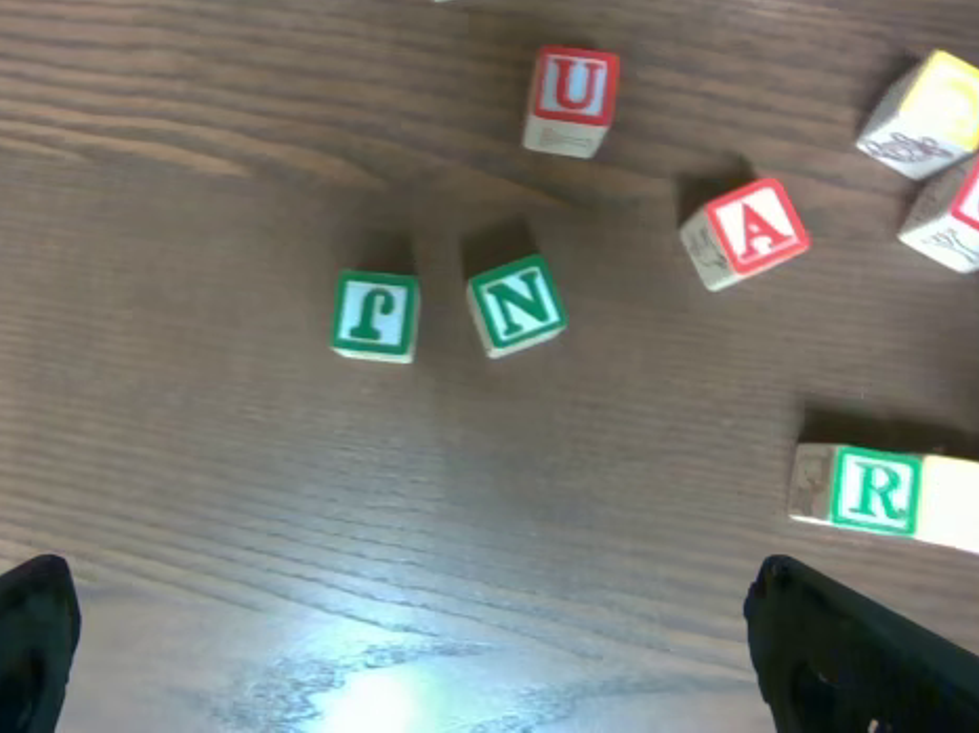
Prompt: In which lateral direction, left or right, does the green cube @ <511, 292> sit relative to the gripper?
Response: right

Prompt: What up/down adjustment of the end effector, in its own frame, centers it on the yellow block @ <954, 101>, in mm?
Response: 47 up

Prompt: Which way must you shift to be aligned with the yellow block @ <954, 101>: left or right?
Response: right

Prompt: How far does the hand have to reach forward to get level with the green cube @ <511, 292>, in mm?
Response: 166

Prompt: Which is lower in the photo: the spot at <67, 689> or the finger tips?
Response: the spot at <67, 689>

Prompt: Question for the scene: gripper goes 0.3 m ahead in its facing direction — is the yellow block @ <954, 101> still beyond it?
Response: no

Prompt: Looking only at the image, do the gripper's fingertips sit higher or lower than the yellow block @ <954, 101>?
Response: lower

